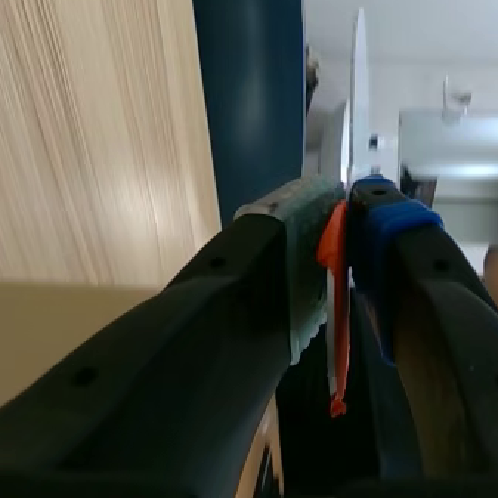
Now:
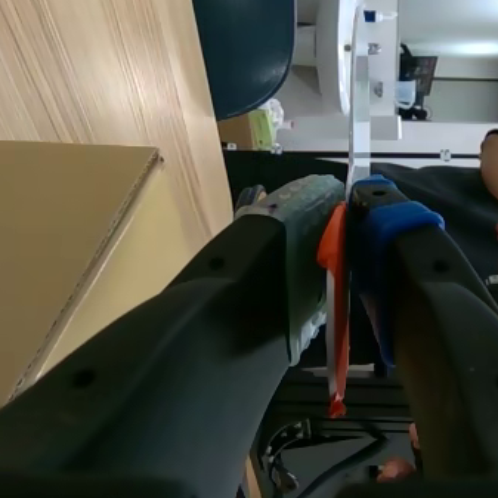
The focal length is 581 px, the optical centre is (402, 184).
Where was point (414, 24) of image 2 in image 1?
[414, 149]
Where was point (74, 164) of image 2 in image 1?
[109, 298]
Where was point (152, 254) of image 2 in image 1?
hidden
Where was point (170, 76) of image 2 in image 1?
[186, 204]
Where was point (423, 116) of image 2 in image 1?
hidden
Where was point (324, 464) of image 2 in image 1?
out of view
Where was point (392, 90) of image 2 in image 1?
hidden
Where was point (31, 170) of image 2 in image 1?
[70, 303]
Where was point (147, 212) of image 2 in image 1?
hidden
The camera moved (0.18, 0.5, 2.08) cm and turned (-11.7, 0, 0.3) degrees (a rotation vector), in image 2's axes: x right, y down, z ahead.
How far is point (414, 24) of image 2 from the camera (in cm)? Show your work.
Same point in image 1: (414, 149)
Lens distortion: small
Without the rotation = (414, 149) rotated by (11.7, 0, -0.3) degrees = (414, 27)
Shift in y = 27 - 24 = 3 px, too small to triangulate
Depth by eye ≈ 281.2 cm
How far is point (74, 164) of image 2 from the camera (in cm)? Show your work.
Same point in image 1: (109, 298)
Lens distortion: small
Without the rotation = (109, 298) rotated by (11.7, 0, -0.3) degrees = (115, 179)
Shift in x = 115 - 74 = 41 px
Pixels from centre = 115 - 402 = -287 px
Depth = (focal length · move right - pixels from centre · move ahead) / shift = (581 · 0.18 - (-287) · 2.08) / 41 = (104.58 - (-596.96)) / 41 = 701.54 / 41 = 17.1 cm
